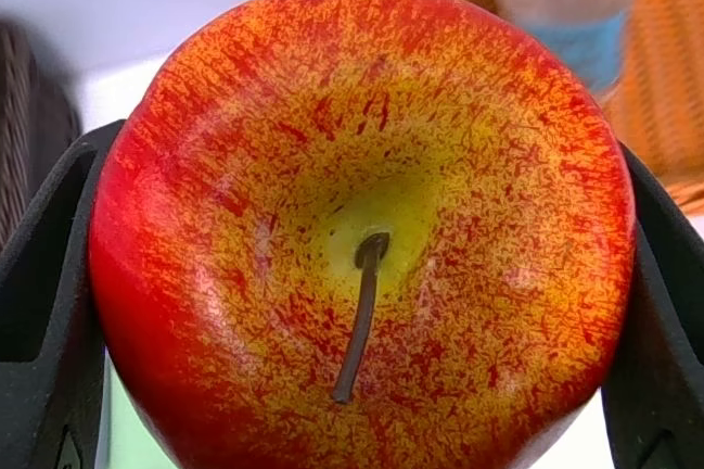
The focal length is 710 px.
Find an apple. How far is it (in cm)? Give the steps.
Pixel: (360, 248)
Opposite edges: (92, 219), (627, 291)
Size in pixels = sqrt((627 - 92)^2 + (291 - 219)^2) = 540 px
Actual size: about 7.0 cm
Depth = focal length * actual size / size in pixels = 710 * 7.0 / 540 = 9.2 cm
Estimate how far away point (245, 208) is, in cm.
8.7
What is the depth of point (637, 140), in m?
0.416
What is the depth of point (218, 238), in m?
0.086
